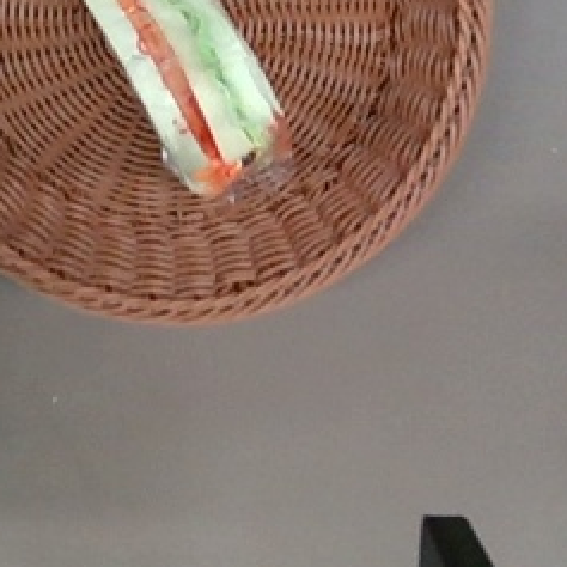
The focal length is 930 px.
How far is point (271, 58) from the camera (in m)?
0.47
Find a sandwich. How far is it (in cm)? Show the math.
Pixel: (204, 89)
Edge pixels: (126, 68), (226, 16)
Size in the image = √((226 − 126)² + (68 − 16)²) = 113 px
Real size ≈ 4.8 cm
Distance = focal length × real size ÷ size in the image = 930 × 4.8 ÷ 113 = 39.5 cm
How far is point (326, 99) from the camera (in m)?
0.48
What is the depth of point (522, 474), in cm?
57.5
